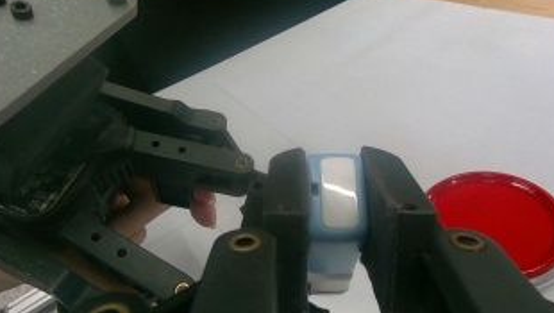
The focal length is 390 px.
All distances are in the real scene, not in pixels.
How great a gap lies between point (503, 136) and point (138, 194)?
0.802ft

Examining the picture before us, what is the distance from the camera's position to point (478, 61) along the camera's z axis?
353 millimetres

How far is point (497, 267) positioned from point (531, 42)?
14.88 inches

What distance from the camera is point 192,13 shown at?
3.273ft

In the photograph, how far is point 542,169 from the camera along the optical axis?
23.7cm

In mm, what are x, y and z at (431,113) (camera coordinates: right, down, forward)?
(128, -35, 313)

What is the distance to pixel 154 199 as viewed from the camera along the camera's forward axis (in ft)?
0.613

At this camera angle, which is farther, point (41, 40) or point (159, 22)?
point (159, 22)

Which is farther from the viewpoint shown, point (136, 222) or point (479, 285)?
point (136, 222)

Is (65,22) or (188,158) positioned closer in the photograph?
(65,22)

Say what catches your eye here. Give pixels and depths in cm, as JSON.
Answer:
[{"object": "blue-white block", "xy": [333, 213], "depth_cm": 8.7}]

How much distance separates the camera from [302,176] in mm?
88

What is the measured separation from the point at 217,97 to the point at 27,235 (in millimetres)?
324

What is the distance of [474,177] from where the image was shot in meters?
0.229

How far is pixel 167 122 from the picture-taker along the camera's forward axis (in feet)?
0.514

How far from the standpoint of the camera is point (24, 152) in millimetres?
103

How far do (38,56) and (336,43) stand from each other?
1.335 ft

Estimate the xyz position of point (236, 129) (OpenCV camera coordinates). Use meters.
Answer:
(-0.038, -0.026, 0.376)
